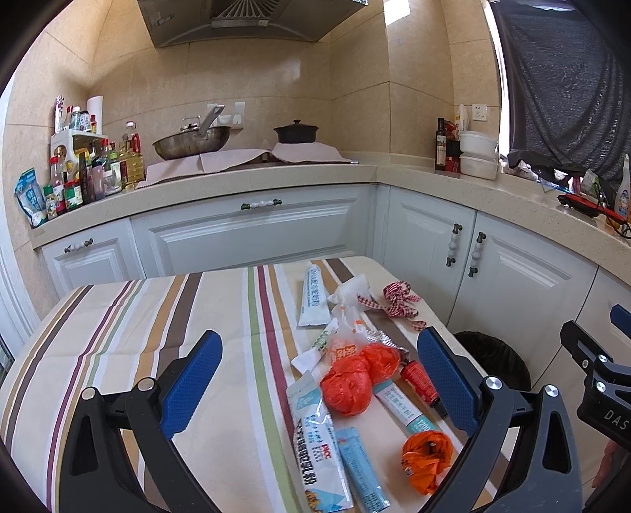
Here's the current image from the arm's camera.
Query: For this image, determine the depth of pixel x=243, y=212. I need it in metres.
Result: Approx. 0.667 metres
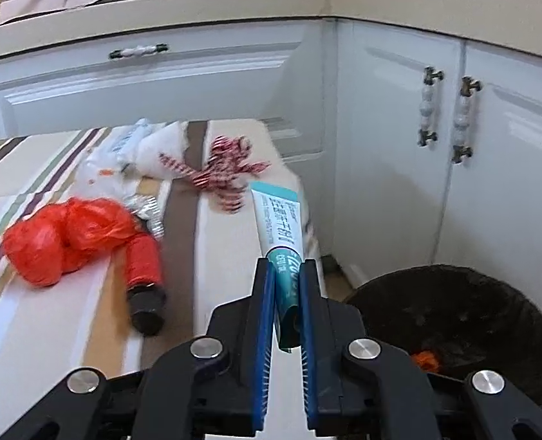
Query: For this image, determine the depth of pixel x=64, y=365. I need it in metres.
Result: Approx. 0.182 metres
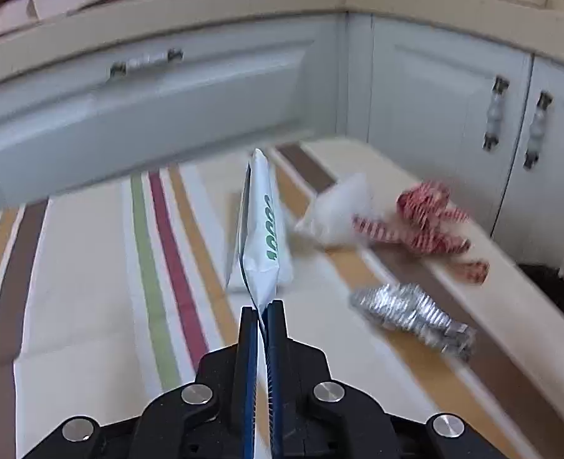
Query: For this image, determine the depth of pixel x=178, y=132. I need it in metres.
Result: Approx. 0.645 metres
